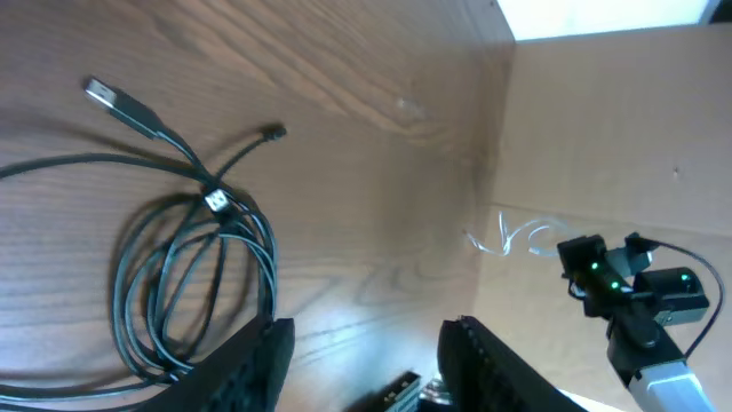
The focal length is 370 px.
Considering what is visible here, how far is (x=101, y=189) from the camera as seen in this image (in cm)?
21.3

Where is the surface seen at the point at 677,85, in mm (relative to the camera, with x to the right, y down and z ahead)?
(624, -246, 743)

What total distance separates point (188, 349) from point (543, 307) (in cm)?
81.1

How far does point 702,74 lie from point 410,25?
2.126 ft

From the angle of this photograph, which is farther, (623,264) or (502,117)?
(502,117)

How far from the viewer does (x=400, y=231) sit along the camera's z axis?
542mm

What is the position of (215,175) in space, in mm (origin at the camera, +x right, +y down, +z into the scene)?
(-114, -23, 275)

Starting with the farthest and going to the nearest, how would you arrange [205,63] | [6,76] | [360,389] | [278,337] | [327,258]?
[360,389] → [327,258] → [205,63] → [6,76] → [278,337]

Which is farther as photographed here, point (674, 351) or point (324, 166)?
point (674, 351)

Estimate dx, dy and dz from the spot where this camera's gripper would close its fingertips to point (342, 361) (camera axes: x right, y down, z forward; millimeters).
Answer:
(-32, 156, 362)

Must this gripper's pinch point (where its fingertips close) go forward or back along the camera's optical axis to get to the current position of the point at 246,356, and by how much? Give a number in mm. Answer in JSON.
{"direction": "back", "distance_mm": 25}

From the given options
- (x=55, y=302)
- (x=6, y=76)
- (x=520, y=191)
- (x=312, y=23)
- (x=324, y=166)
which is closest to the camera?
(x=6, y=76)

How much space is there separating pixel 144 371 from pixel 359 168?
27.8cm

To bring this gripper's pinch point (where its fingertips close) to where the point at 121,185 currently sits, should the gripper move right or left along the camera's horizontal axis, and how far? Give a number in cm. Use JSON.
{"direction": "left", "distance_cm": 14.8}

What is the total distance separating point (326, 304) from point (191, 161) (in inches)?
8.80

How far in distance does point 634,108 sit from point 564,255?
0.43m

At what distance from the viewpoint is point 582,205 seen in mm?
827

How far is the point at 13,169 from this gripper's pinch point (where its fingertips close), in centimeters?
20.0

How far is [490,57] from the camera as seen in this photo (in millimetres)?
776

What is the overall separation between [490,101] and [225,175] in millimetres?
687

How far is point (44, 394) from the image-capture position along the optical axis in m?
0.20

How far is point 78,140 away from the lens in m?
0.20

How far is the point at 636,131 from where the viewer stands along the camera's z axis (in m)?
0.78

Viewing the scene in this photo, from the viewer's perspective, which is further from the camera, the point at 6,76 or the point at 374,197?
the point at 374,197

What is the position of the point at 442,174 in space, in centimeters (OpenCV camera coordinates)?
(12.6, -5.6, 64.2)

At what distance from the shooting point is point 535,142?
34.78 inches

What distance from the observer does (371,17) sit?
41.1 centimetres
